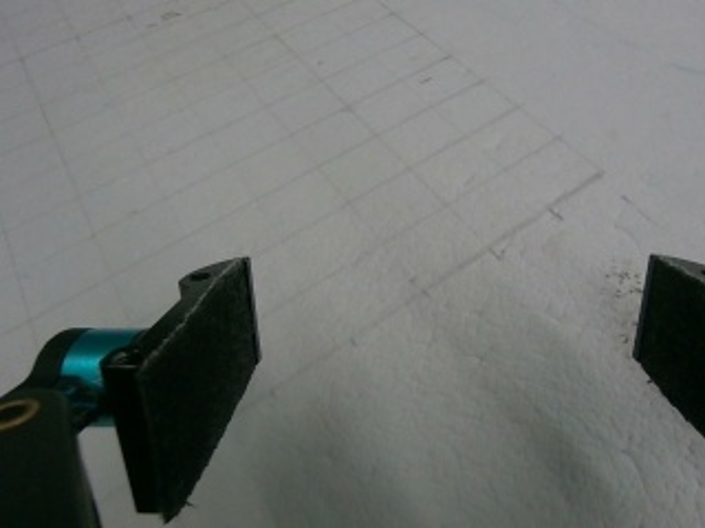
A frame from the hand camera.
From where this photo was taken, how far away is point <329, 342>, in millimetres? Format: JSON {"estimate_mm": 128}
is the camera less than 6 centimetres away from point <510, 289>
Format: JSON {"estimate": false}
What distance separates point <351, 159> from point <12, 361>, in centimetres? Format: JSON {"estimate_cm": 11.4}
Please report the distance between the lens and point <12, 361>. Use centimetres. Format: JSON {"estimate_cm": 13.8}
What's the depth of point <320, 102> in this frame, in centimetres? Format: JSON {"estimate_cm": 18.1}
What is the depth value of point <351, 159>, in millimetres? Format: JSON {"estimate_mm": 163}
